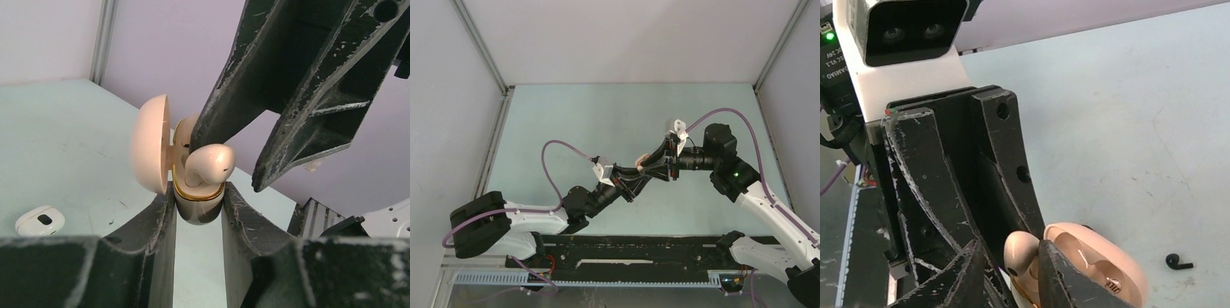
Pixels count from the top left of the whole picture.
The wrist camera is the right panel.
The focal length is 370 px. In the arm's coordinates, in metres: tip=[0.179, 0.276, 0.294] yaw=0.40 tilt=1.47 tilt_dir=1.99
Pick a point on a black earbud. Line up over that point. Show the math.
Black earbud: at (1173, 261)
Where the gripper would land: (1009, 247)
Offset right in the image ≈ 0.151 m
Offset up in the image ≈ 0.110 m, ignoring height (the point only appears below the landing spot because of the viewpoint)
Image right, in the arm's axes = (cos(yaw), sin(yaw)) = (cos(0.40), sin(0.40)) = (0.921, 0.389)
Image up, in the arm's axes = (-sin(yaw), cos(yaw)) = (-0.389, 0.921)
Move = offset right × image right + offset up × image up = 0.151 × (0.921, 0.389) + 0.110 × (-0.389, 0.921) = (0.096, 0.160) m
New position = tip + move = (0.179, 0.276) + (0.096, 0.160) = (0.275, 0.436) m
Length of the move = √(0.096² + 0.160²) = 0.187 m
Lined up before the move (within 0.02 m)? 0.187 ≥ 0.02, so no
